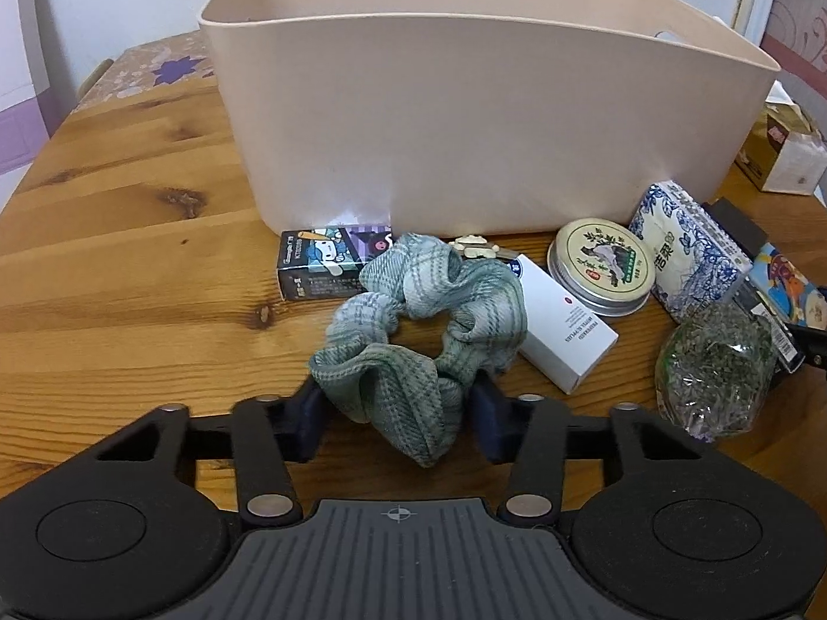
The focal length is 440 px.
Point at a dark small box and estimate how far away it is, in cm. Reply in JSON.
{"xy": [320, 263], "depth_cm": 18.4}
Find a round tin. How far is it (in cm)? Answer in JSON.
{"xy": [599, 260], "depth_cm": 18.9}
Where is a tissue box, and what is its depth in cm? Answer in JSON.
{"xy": [700, 266], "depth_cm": 16.8}
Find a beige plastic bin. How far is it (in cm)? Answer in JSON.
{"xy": [425, 90], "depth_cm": 14.5}
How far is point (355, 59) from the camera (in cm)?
13.3
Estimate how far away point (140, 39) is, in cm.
48.4
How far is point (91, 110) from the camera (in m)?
0.354
